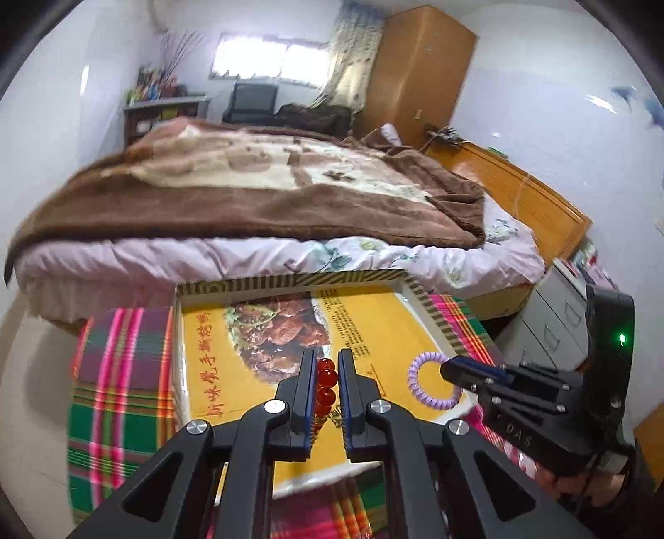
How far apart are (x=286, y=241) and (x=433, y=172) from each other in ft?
3.990

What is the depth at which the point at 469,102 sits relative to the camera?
142.0 centimetres

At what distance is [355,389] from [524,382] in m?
0.175

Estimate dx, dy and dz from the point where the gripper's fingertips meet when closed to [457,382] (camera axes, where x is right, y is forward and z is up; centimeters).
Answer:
(10.3, 4.7, -3.9)

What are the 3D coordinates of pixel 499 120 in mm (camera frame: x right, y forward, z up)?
(1226, 1222, 1232)

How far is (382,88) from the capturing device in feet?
5.543

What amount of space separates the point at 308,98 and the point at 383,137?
1.011 m

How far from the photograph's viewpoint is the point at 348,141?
169.9cm

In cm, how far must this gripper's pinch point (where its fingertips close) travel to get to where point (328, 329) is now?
17.1

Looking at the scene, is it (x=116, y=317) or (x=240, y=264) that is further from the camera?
(x=240, y=264)

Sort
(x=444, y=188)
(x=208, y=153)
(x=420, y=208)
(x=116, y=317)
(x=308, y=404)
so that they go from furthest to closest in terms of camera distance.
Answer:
(x=444, y=188) → (x=420, y=208) → (x=208, y=153) → (x=116, y=317) → (x=308, y=404)

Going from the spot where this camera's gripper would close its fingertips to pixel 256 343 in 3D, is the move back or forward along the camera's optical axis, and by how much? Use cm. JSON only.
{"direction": "forward", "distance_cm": 13.1}

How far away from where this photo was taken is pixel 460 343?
29.6 centimetres

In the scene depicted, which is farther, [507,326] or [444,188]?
[444,188]

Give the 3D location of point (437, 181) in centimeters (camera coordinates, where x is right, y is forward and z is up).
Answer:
(61.1, 125.4, 61.5)

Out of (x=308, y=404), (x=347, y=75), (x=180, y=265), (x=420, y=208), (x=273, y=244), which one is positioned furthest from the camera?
(x=347, y=75)

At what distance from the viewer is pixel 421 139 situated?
1743 mm

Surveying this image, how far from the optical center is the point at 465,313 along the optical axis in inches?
15.92

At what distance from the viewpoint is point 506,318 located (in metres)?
0.956

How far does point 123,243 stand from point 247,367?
37.1 cm

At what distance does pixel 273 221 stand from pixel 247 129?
1240 millimetres

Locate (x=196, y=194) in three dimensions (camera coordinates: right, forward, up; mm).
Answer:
(-337, 552, 243)

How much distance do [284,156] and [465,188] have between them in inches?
36.46

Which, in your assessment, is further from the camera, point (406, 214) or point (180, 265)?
point (406, 214)

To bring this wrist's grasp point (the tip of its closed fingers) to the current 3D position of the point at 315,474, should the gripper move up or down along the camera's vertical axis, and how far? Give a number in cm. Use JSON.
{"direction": "down", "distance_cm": 12.3}

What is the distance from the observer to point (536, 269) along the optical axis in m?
0.848

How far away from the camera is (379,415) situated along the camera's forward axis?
70 mm
